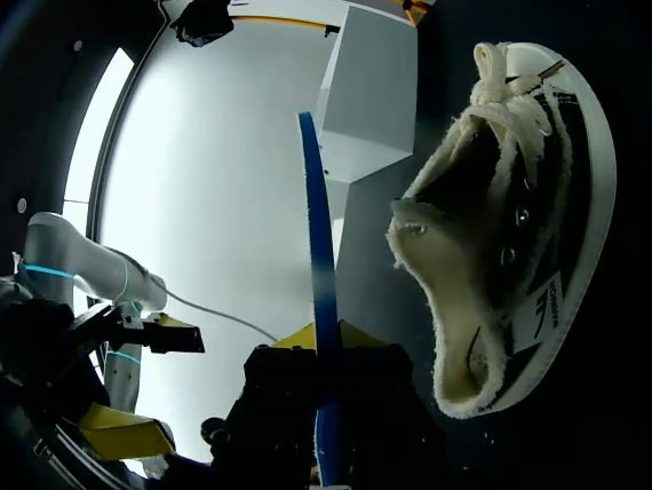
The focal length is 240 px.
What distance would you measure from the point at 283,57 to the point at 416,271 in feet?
6.104

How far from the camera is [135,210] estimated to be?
1.368 meters

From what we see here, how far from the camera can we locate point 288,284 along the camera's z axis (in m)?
1.601

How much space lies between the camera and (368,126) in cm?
31.4

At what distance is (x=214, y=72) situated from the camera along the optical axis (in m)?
1.318

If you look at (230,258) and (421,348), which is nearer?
(421,348)

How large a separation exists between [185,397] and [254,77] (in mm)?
2476

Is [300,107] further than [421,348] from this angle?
Yes

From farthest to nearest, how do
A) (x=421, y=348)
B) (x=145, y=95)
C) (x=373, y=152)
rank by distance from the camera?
(x=145, y=95)
(x=373, y=152)
(x=421, y=348)

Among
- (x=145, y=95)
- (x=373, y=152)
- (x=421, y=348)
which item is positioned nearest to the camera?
(x=421, y=348)

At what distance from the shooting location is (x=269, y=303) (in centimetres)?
159.6

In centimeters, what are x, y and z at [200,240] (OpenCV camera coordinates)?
(-84.3, -2.2, 147.5)

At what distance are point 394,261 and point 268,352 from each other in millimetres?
301

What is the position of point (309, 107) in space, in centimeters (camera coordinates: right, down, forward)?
(-11.6, -92.8, 144.1)

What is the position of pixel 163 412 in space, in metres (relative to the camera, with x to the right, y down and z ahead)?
(-1.424, 1.474, 1.353)

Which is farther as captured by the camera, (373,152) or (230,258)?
(230,258)

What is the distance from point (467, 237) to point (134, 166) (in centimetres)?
203.5

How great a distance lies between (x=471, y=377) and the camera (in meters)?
0.120

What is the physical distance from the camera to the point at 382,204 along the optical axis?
43.0cm

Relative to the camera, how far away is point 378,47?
298 mm

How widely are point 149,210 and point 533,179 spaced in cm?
190.7

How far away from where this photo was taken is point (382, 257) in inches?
15.72

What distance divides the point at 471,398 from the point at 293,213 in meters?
1.498
